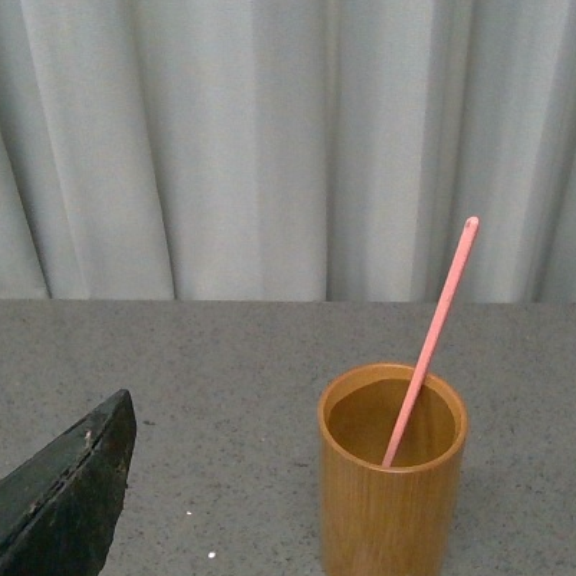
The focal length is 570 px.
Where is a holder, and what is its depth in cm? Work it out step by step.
Position in the image: (392, 514)
Edges: (321, 486), (457, 486)
Size in pixels = 457 - 321 = 136 px
True size ≈ 7.3 cm
Depth = focal length · true size / size in pixels = 570 · 7.3 / 136 = 30.6 cm
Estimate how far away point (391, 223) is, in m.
0.609
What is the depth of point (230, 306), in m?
0.631
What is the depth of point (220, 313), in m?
0.617
